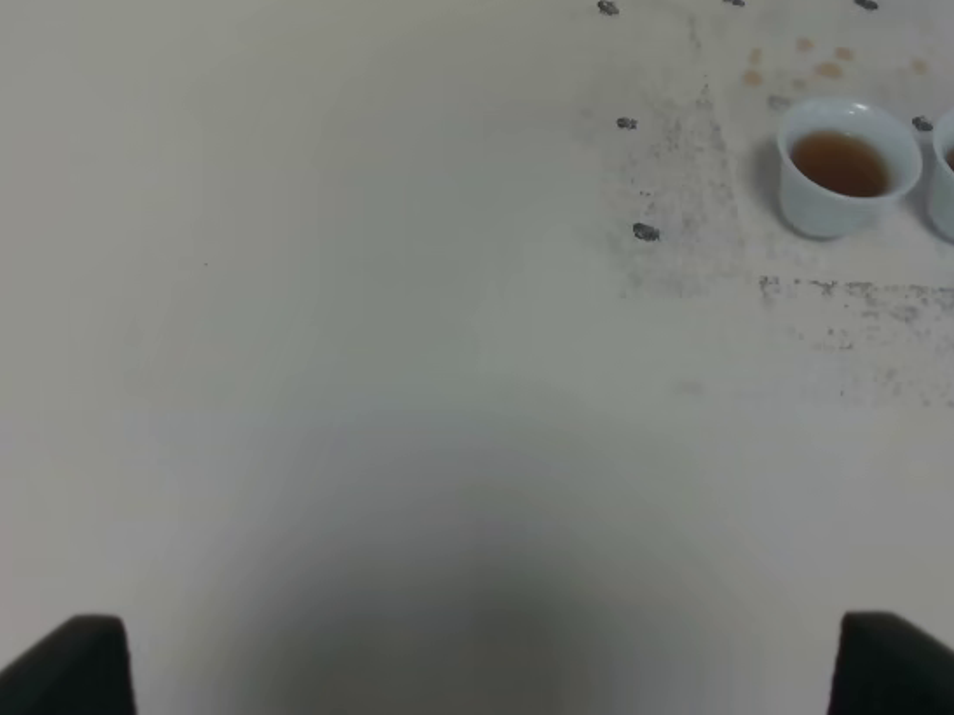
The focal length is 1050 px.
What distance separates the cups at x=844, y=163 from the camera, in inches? approximately 18.9 inches
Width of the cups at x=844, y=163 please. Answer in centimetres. approximately 6.2 centimetres
